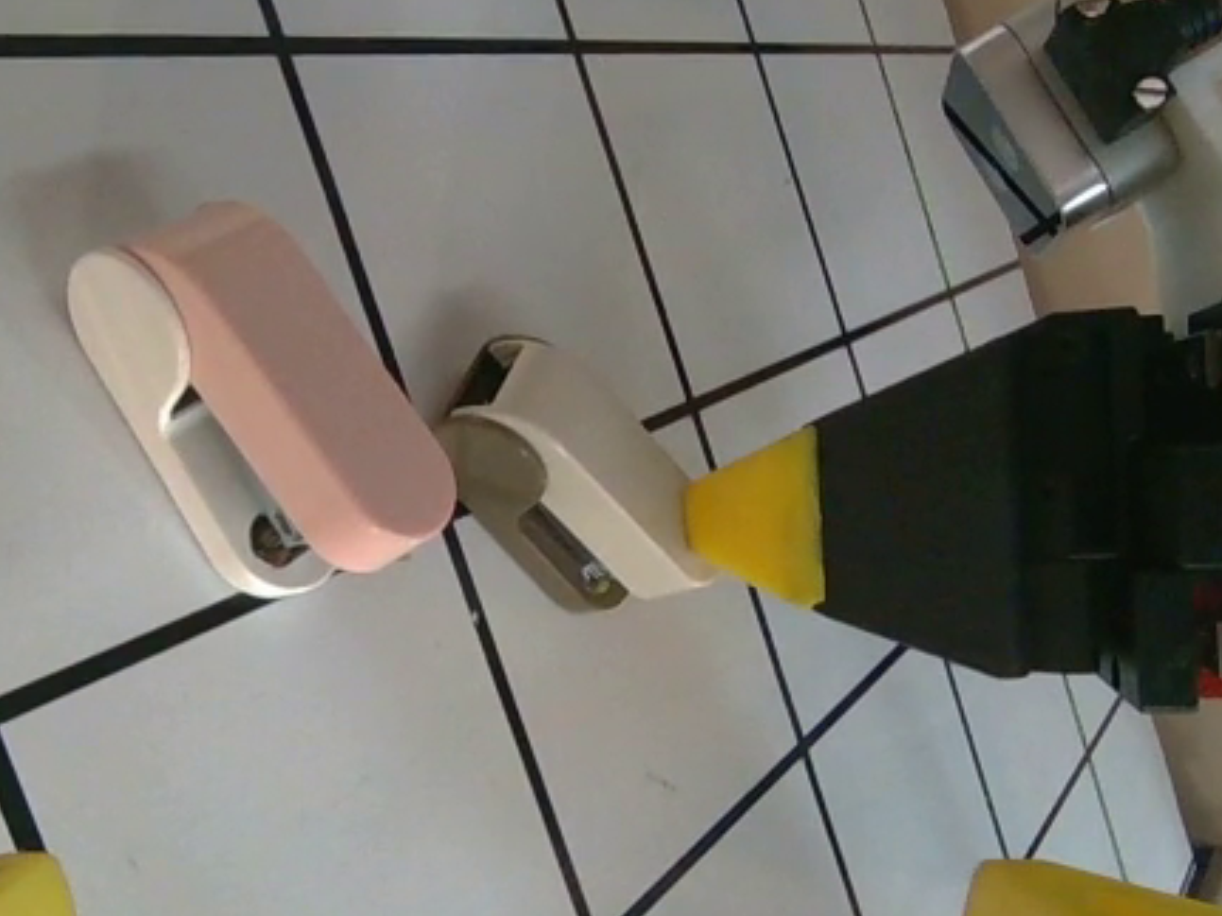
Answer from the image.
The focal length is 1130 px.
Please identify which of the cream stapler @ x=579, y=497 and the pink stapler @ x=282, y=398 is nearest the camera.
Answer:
the pink stapler
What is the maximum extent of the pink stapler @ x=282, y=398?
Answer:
approximately 60mm
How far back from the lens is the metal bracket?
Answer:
approximately 206mm
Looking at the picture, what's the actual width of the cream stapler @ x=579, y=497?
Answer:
approximately 39mm
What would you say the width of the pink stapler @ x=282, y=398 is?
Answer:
approximately 41mm
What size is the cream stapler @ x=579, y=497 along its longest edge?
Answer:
approximately 65mm
